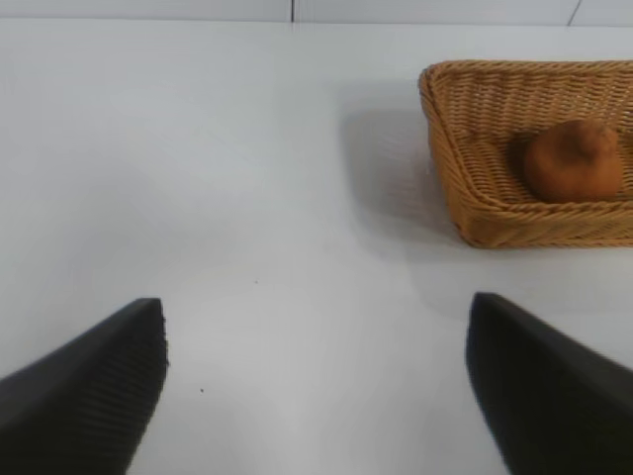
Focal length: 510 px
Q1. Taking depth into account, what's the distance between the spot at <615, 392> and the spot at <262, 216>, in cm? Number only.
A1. 41.4

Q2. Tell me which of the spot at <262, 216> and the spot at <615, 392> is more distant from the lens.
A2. spot at <262, 216>

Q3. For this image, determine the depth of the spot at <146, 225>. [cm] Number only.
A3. 46.1

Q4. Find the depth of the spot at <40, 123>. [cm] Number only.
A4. 53.3

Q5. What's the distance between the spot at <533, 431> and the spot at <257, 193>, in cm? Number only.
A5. 41.7

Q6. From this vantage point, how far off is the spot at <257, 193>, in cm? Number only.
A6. 49.3

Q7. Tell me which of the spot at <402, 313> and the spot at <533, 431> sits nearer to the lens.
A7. spot at <533, 431>

